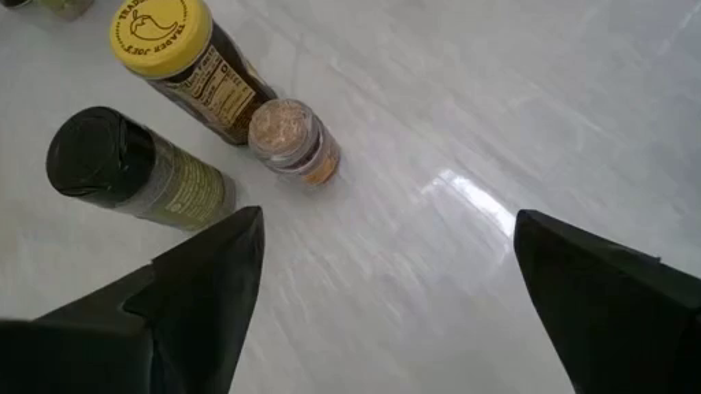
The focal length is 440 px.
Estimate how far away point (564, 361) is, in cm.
8.7
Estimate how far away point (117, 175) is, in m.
0.20
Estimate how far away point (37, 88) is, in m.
0.37
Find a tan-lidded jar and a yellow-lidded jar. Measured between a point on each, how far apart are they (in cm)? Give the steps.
Tan-lidded jar: pixel (292, 141), depth ≈ 23.2 cm
Yellow-lidded jar: pixel (173, 45), depth ≈ 21.2 cm
Offset across the image ≈ 7.2 cm
Depth offset = 23.2 - 21.2 = 2.0 cm
Straight-line distance = √(offset across the image² + depth offset²) = √(7.2² + 2.0²) = 7.5 cm
